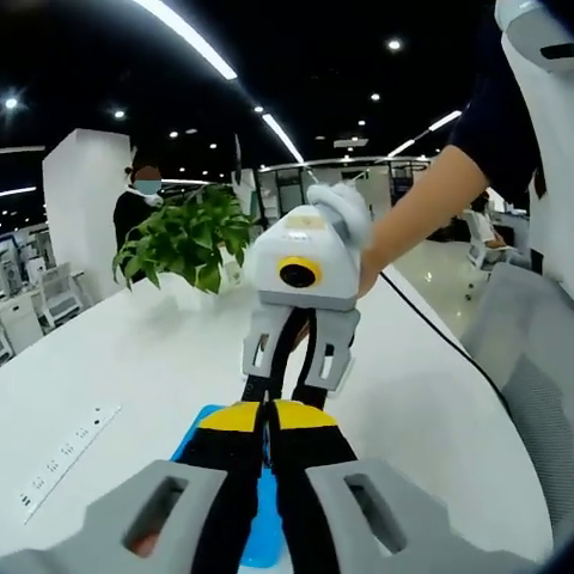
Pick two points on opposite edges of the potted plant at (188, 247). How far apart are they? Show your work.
Physical size ≈ 32.4 cm
Endpoints: (150, 282), (239, 203)
Apparent size = √((239 - 150)² + (282 - 203)²) = 119 px
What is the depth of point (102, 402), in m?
0.34
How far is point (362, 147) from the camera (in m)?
4.86
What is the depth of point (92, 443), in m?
0.25
